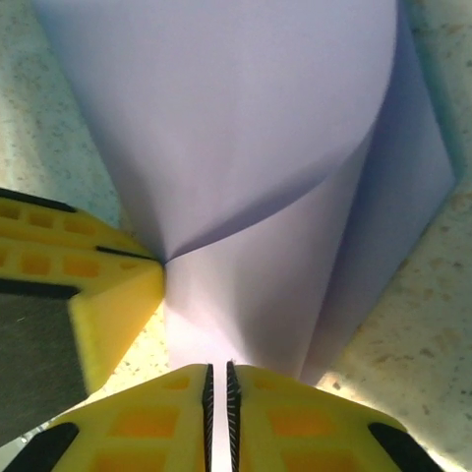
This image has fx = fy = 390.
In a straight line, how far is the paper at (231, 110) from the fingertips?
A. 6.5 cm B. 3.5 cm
A
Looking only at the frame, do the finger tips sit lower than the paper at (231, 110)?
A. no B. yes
B
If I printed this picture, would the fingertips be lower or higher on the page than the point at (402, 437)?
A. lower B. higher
B
